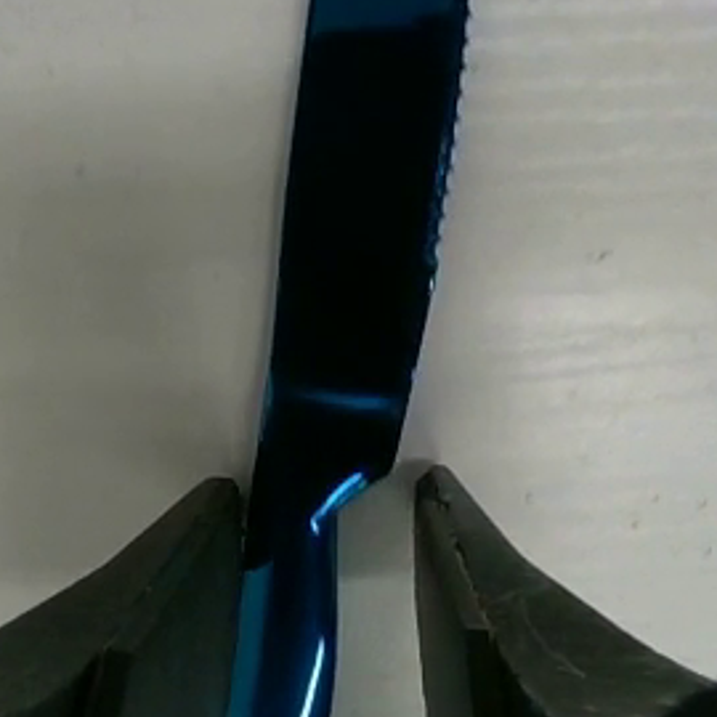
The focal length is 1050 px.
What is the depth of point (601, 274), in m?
0.13
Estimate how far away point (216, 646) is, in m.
0.12
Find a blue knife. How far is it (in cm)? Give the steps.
Position in the image: (373, 118)
Edge pixels: (271, 325), (421, 345)
Apparent size = sqrt((421 - 271)^2 + (345 - 325)^2) = 151 px
True size ≈ 1.9 cm
Depth = focal length * true size / apparent size = 1050 * 1.9 / 151 = 13.2 cm
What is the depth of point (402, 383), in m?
0.13
